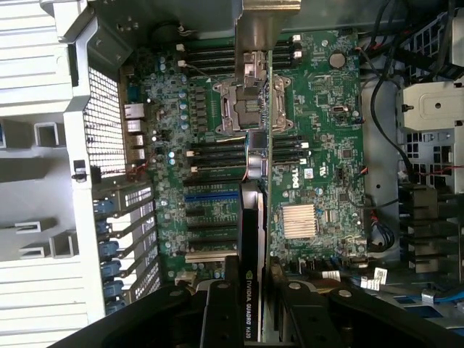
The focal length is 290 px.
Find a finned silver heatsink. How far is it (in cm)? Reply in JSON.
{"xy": [299, 220], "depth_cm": 38.4}
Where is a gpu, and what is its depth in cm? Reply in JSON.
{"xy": [250, 290], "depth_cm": 14.7}
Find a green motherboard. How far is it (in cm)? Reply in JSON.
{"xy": [326, 116], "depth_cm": 37.7}
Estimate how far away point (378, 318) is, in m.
0.090
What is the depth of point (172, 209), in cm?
38.9
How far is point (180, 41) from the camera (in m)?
0.369
